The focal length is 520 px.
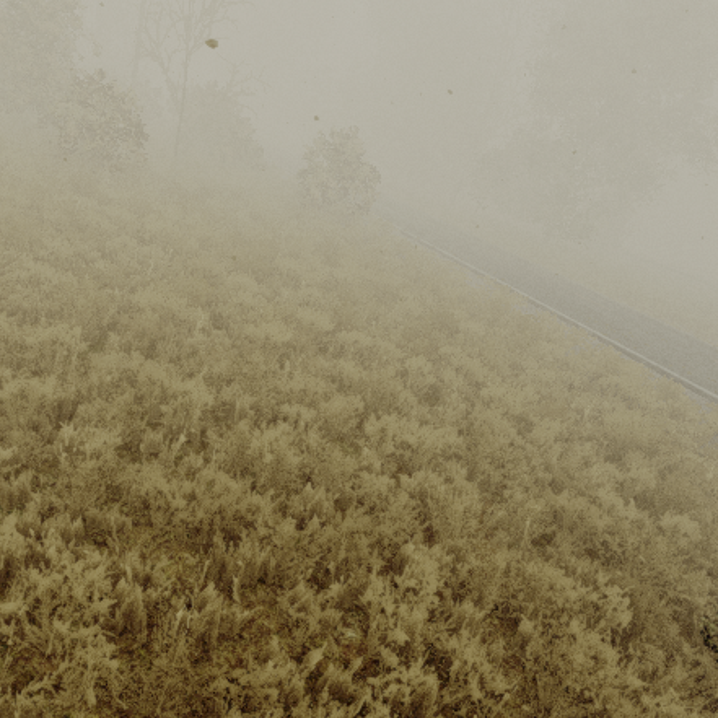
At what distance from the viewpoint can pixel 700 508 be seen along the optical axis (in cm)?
692

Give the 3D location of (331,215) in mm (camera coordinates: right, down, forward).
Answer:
(-1022, -5270, 18766)

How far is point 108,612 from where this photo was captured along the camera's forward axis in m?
3.35

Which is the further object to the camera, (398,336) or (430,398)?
(398,336)

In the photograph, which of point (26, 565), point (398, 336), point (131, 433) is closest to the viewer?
point (26, 565)

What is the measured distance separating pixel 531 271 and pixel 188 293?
16779mm

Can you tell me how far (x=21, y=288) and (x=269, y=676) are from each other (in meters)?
5.93

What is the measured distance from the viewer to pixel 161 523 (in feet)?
13.9

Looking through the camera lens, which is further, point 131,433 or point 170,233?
point 170,233

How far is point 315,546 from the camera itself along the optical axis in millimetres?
4303

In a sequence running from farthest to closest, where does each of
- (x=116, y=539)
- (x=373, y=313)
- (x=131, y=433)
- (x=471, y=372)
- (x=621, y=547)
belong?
(x=373, y=313), (x=471, y=372), (x=621, y=547), (x=131, y=433), (x=116, y=539)

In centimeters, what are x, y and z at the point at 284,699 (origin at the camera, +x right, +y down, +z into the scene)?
(-46, 206, 326)

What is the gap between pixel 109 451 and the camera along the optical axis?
430 centimetres

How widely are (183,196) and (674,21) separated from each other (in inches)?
1000

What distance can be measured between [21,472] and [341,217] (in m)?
16.2

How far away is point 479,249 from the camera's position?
22331mm

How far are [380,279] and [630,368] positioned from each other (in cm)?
566

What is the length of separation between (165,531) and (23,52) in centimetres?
1710

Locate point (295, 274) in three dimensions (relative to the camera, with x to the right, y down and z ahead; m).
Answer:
(-1.40, -1.88, 11.30)

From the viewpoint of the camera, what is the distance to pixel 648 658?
425cm

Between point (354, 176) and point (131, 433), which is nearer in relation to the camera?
point (131, 433)
